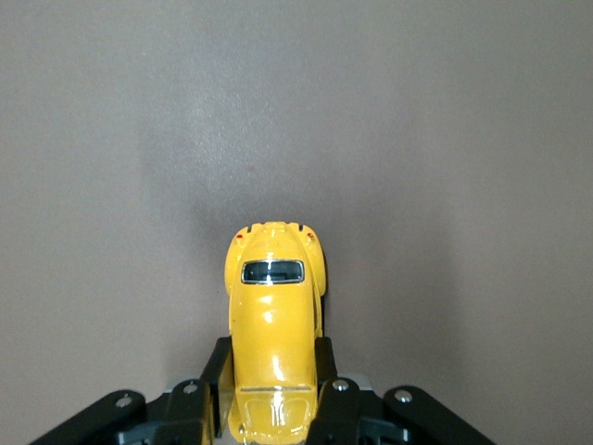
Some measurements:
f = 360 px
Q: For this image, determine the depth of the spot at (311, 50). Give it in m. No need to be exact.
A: 0.18
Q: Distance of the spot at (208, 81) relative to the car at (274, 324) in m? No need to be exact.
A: 0.13
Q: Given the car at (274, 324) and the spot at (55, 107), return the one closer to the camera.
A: car at (274, 324)
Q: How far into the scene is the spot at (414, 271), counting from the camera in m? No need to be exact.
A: 0.19
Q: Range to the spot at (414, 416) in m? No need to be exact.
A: 0.10
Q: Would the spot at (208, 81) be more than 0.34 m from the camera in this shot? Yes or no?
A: no
